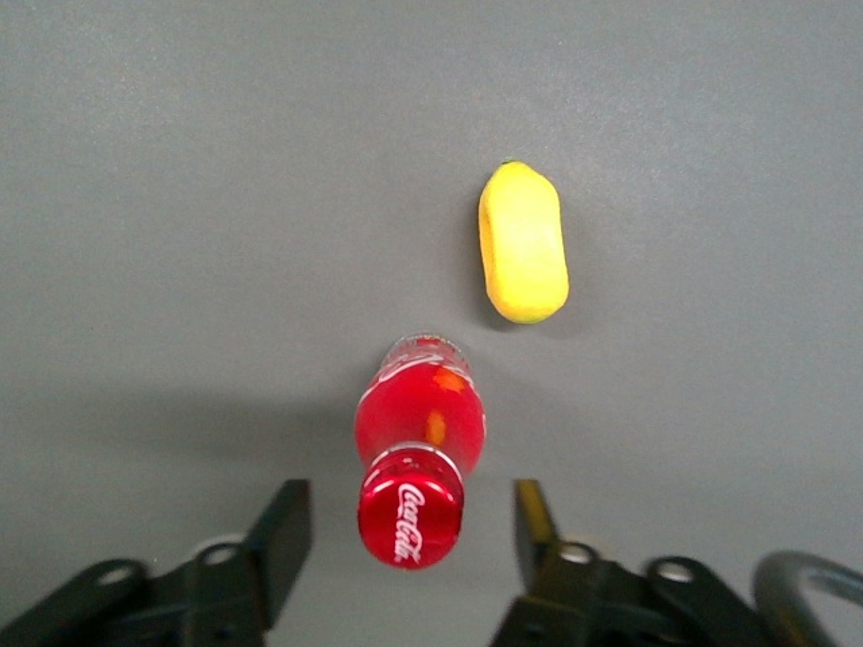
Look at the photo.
As viewed by the camera, the lemon sits, relative to the gripper fingers, on the right.
Along the camera's depth axis, the coke bottle relative to the lemon is closer.
best vertical move in the frame to get away from the lemon: down
Gripper direction (vertical, image) to get away from the coke bottle: down.
